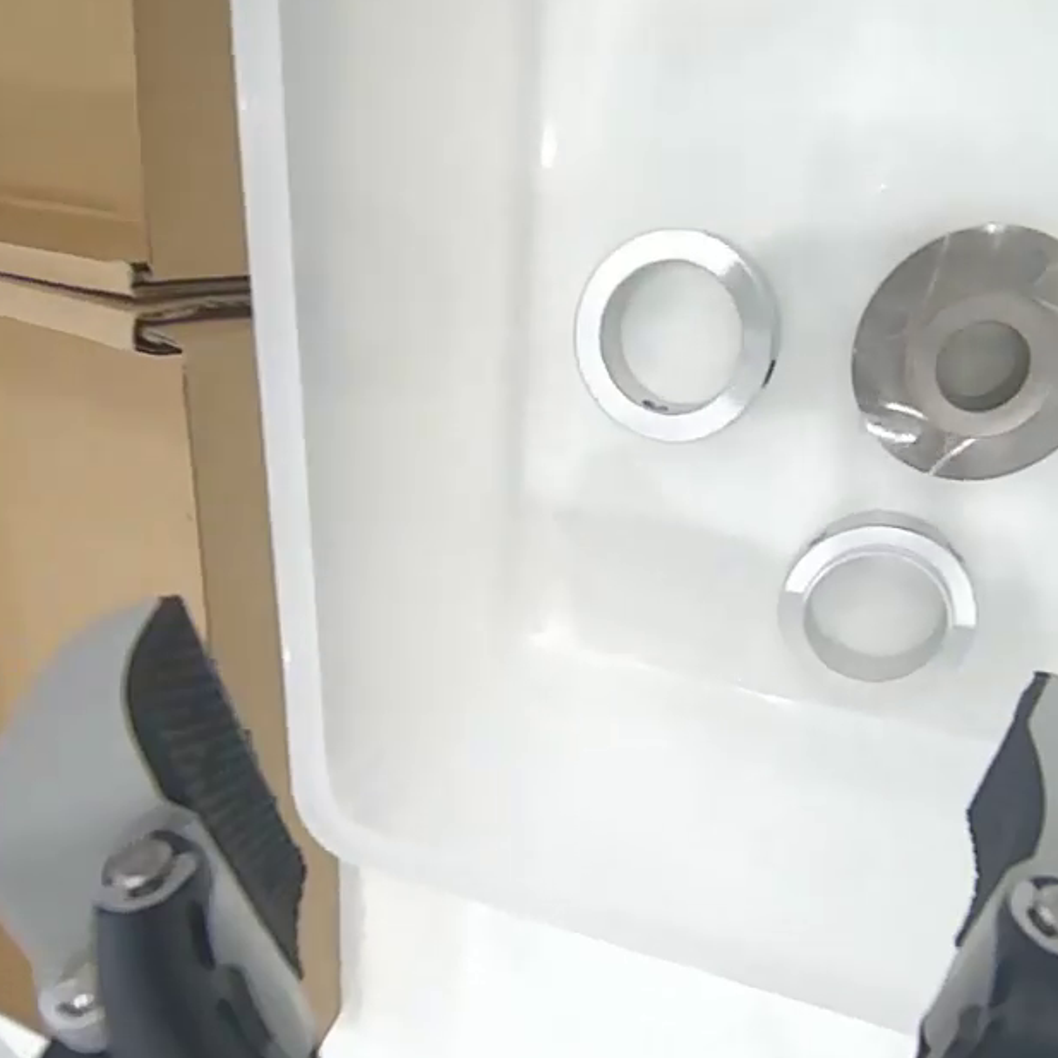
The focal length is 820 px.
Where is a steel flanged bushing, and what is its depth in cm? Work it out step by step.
Position in the image: (988, 338)
Edge pixels: (983, 227), (983, 477)
Size in pixels = 477 - 227 = 250 px
Physical size ~ 5.5 cm
Depth = focal length * physical size / size in pixels = 820 * 5.5 / 250 = 18.0 cm
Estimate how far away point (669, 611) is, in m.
0.244
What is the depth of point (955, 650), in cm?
20.8
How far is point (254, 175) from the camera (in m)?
0.135
